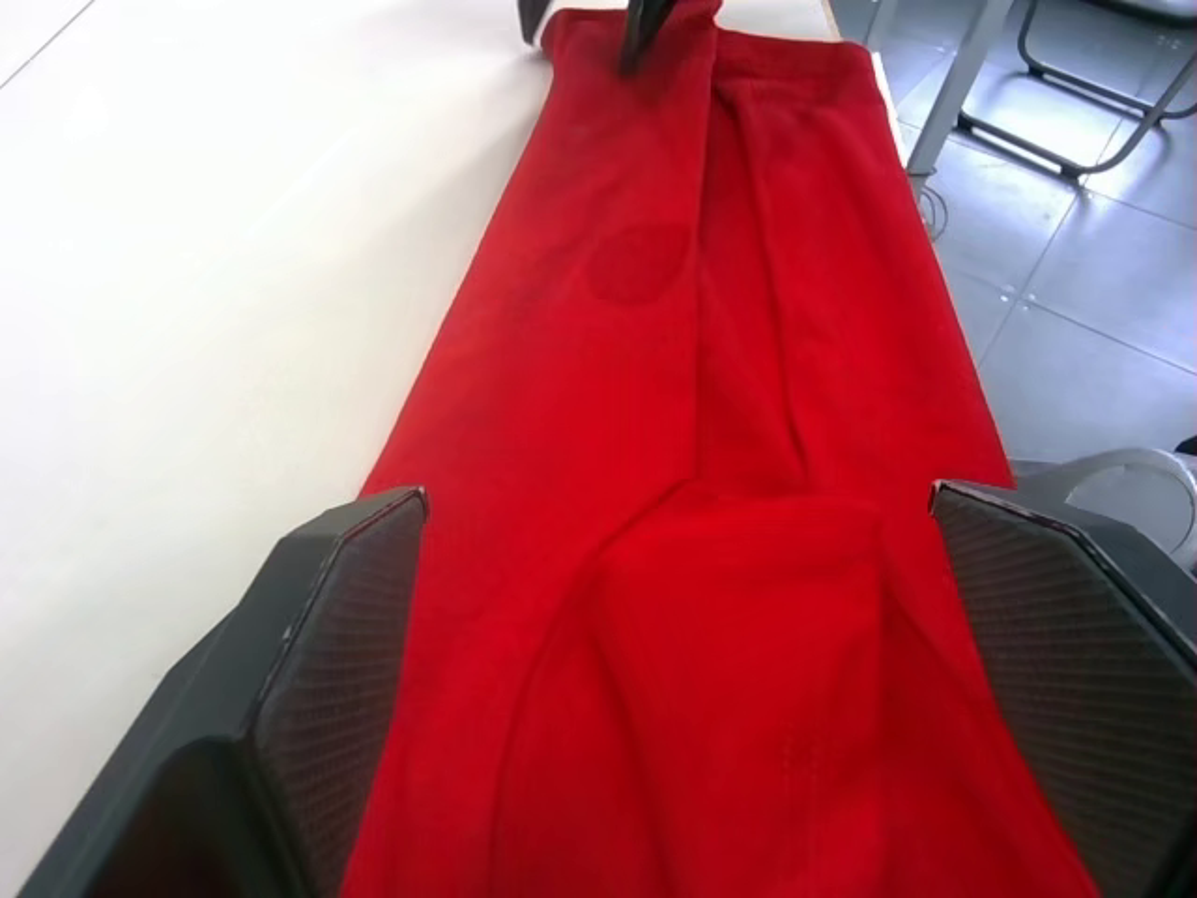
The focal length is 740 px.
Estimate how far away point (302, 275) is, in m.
0.265
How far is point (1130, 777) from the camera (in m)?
0.063
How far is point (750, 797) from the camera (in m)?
0.150
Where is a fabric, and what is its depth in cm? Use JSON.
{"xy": [696, 678], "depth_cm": 16.5}
